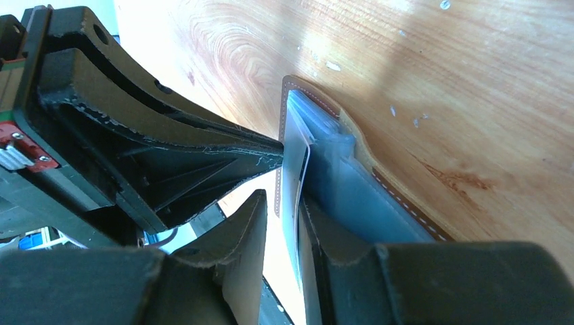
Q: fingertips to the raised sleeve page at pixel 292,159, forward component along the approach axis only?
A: Roughly 1.7 centimetres
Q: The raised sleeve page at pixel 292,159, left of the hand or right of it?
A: Right
